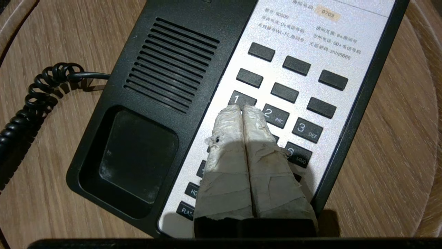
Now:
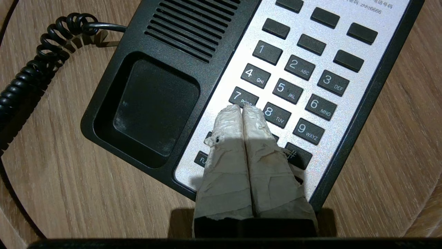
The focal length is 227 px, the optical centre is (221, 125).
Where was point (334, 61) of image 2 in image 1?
[307, 108]
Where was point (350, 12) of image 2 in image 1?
[321, 59]
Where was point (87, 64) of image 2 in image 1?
[75, 109]
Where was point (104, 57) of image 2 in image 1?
[91, 101]
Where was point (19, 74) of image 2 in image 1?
[8, 124]
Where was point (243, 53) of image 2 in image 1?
[219, 102]
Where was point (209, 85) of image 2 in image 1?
[188, 135]
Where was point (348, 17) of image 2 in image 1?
[319, 64]
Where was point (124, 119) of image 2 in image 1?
[109, 168]
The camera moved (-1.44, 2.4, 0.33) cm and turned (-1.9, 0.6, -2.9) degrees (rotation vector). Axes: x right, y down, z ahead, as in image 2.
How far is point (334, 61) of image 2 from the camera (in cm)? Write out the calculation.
Same point in image 1: (307, 108)
Lens distortion: small
Corrected for the turn = (307, 108) rotated by (1.9, -0.6, 2.9) degrees = (305, 105)
Parallax in y = 105 - 61 = 44 px
Pixels from centre = 105 - 125 = -20 px
Depth = (focal length * move down - pixels from centre * move ahead) / parallax = (227 * 2.4 - (-20) * 0.33) / 44 = (544.8 - (-6.6)) / 44 = 551.4 / 44 = 12.5 cm
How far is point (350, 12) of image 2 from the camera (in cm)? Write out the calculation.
Same point in image 1: (321, 59)
Lens distortion: small
Corrected for the turn = (321, 59) rotated by (1.9, -0.6, 2.9) degrees = (323, 56)
Parallax in y = 56 - 12 = 44 px
Pixels from centre = 56 - 125 = -69 px
Depth = (focal length * move down - pixels from centre * move ahead) / parallax = (227 * 2.4 - (-69) * 0.33) / 44 = (544.8 - (-22.77)) / 44 = 567.57 / 44 = 12.9 cm
